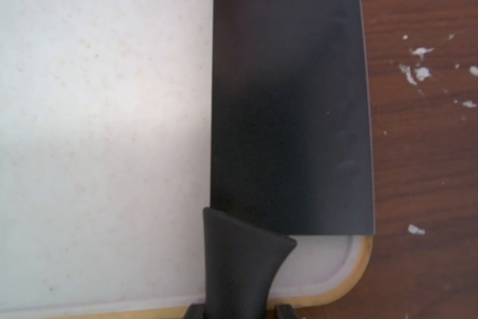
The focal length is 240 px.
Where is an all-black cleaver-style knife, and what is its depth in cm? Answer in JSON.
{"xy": [291, 166], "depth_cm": 9.9}
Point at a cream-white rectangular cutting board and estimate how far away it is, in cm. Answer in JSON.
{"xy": [47, 66], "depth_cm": 11.3}
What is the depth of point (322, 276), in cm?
10.0
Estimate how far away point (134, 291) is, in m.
0.102
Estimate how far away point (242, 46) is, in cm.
10.4
